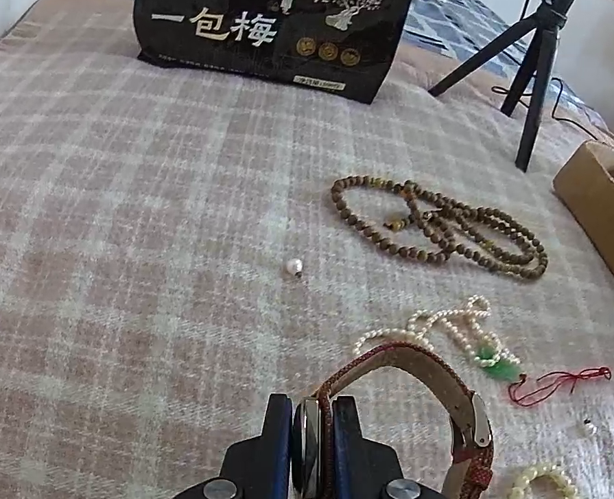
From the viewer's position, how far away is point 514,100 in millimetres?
463

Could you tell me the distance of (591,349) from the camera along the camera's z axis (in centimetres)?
24.7

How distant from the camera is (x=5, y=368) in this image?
153 millimetres

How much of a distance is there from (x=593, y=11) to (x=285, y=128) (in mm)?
1870

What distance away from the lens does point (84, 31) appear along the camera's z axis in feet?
1.241

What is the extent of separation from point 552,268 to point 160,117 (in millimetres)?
319

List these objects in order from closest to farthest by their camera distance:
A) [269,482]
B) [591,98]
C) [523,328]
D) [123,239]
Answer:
[269,482]
[123,239]
[523,328]
[591,98]

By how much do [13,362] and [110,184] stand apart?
0.123 m

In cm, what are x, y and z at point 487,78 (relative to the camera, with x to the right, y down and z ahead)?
(26.0, -25.7, 54.6)

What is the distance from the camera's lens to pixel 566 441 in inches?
7.72

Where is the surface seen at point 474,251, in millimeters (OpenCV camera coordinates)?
(110, -1, 264)

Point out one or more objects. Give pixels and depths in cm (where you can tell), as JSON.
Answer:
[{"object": "loose pearl", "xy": [293, 268], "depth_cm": 22.6}, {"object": "cream bead bracelet", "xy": [547, 493]}, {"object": "red-brown strap", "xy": [434, 379], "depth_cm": 11.5}]

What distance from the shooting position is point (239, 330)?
198mm

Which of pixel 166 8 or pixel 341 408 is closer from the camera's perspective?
pixel 341 408

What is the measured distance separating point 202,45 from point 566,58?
186.0 centimetres

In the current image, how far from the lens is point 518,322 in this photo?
0.245 meters

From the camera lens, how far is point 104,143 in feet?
0.858
